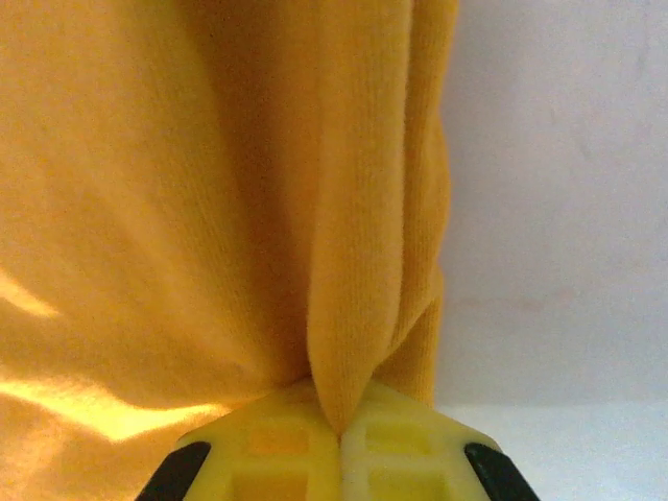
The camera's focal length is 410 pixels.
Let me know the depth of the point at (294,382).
85 mm from the camera.

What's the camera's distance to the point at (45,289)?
Approximately 88 mm.

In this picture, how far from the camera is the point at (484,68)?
Depth: 65 mm.

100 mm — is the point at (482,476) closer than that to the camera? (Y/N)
Y.

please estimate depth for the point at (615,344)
80 mm, roughly.

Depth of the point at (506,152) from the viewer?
Looks like 70 mm.

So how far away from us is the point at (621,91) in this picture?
Roughly 63 mm.

